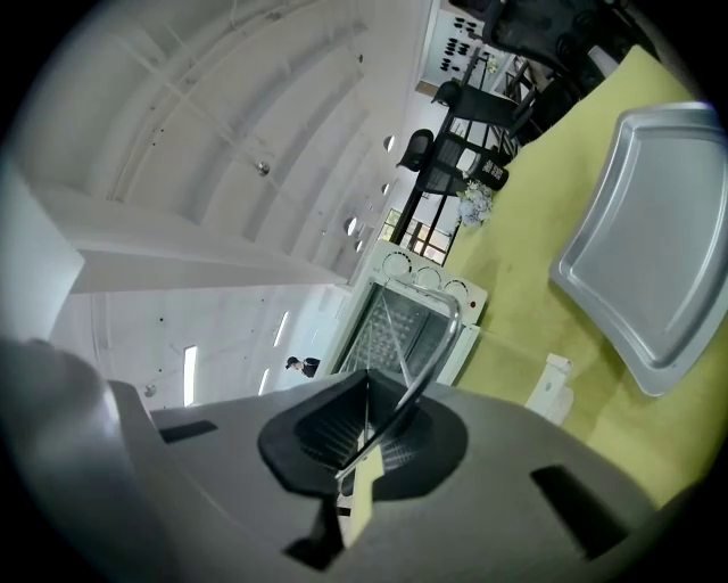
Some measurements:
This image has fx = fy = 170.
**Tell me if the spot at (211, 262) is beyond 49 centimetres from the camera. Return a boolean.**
True

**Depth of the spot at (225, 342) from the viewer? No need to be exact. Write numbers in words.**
Three hundred thirty-one centimetres

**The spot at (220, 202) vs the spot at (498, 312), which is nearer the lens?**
The spot at (498, 312)

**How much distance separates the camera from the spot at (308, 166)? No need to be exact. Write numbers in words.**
Three hundred thirty-nine centimetres

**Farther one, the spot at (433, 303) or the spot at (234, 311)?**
The spot at (234, 311)

